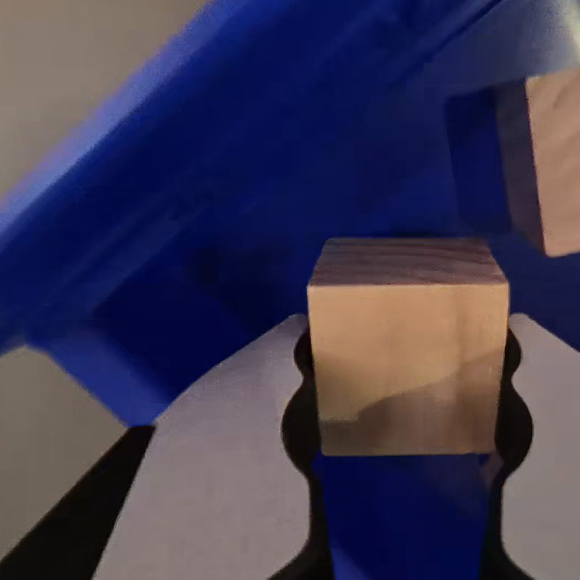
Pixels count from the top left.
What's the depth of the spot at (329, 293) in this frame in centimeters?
11.1 centimetres.
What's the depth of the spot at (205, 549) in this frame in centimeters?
7.2 centimetres.
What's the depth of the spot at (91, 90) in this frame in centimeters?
17.6 centimetres.
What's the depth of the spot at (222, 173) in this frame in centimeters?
12.0 centimetres.
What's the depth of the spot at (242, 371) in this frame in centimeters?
10.8 centimetres.
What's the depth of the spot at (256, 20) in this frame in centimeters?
6.9 centimetres.
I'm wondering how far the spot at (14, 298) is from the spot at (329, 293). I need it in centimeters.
5.0 centimetres.
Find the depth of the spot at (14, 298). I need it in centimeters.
9.9 centimetres.
